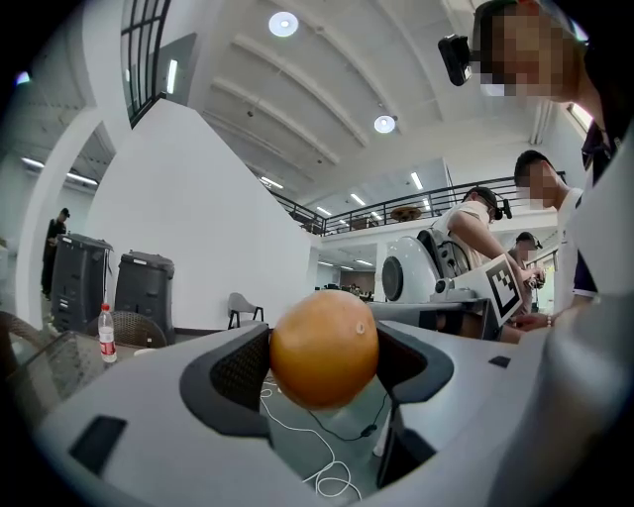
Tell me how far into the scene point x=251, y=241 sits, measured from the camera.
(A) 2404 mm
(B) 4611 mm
(A)
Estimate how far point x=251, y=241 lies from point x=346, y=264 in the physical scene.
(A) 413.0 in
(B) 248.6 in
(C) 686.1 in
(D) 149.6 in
(B)
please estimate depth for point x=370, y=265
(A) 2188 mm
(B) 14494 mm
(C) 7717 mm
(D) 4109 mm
(C)
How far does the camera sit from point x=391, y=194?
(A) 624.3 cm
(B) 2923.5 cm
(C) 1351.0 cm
(A)
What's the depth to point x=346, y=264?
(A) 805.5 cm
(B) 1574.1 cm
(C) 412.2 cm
(A)
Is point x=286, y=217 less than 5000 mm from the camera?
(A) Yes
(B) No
(A)
